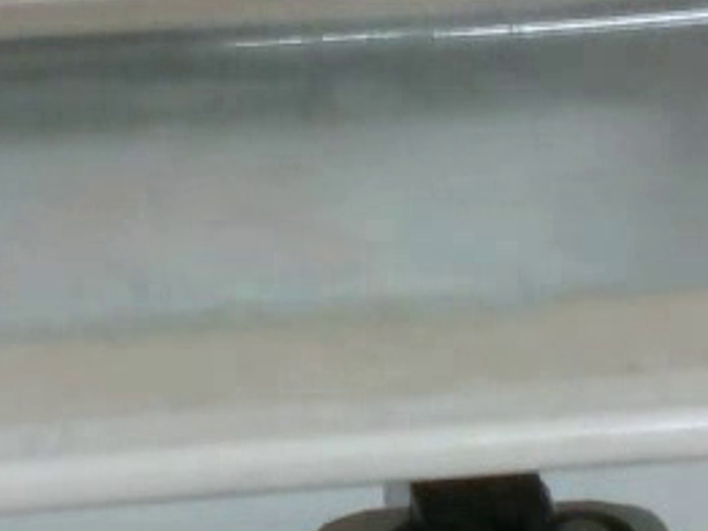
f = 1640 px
> What's the camera's distance to the surface at (351, 39)? Reply in plain English.
The depth of the surface at (351, 39) is 0.400 meters.
> depth from camera for the surface at (611, 109)
Reply in plain English.
The surface at (611, 109) has a depth from the camera of 0.407 meters.
> Depth of the surface at (495, 117) from the viewer? Reply in plain English.
From the lens, the surface at (495, 117) is about 0.404 meters away.
> Could you estimate how far the surface at (565, 88) is from the camera? Reply in plain English.
The surface at (565, 88) appears at a camera distance of 0.408 meters.
> Estimate depth: the surface at (42, 115). Reply in plain English.
From the lens, the surface at (42, 115) is about 0.386 meters away.
> How far off is the surface at (6, 139) from whoever took this picture? Reply in plain English.
Seen from the camera, the surface at (6, 139) lies at a depth of 0.385 meters.
> Looking at this photo, what's the depth of the surface at (185, 144)? Reply in plain English.
The surface at (185, 144) appears at a camera distance of 0.390 meters.
